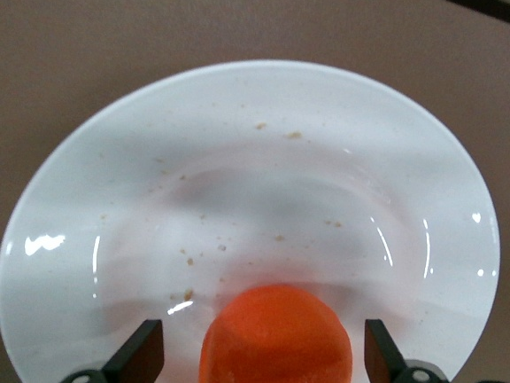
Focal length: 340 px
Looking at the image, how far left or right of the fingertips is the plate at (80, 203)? left by 7.4 cm
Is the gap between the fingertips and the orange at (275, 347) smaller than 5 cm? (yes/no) yes
